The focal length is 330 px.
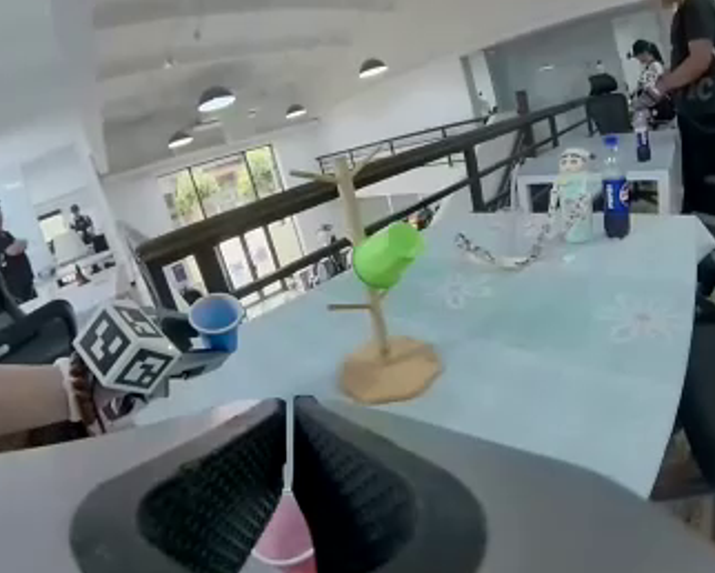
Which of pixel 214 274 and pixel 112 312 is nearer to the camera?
pixel 112 312

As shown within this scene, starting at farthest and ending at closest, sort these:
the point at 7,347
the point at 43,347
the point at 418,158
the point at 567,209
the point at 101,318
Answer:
the point at 418,158 > the point at 567,209 > the point at 43,347 > the point at 7,347 > the point at 101,318

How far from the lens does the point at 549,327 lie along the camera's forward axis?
0.55 m

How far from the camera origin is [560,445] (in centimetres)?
35.9

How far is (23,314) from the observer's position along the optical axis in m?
0.52

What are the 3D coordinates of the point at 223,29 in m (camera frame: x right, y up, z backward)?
(-1.915, 3.856, -3.858)

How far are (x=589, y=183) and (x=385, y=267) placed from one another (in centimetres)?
64.0

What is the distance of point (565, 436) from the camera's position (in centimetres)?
36.7

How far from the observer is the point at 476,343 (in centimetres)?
56.8

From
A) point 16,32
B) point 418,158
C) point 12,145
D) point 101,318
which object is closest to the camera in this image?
point 101,318

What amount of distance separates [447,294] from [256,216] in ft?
1.92

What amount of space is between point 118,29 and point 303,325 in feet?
15.39

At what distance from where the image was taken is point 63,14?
3.004ft

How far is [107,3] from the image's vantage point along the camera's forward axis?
7.639ft

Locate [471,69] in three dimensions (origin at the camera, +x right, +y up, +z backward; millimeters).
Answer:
(2161, 3698, -5144)

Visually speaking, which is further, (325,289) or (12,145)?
(12,145)

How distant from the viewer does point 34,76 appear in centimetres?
251.9

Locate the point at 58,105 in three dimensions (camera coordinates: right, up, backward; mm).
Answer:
(-3982, 2356, -2975)

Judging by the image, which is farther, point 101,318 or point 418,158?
point 418,158

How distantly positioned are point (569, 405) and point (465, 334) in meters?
0.22

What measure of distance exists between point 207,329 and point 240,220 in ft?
1.86

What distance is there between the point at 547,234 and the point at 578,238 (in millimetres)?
77

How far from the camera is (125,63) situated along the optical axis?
3.44 m
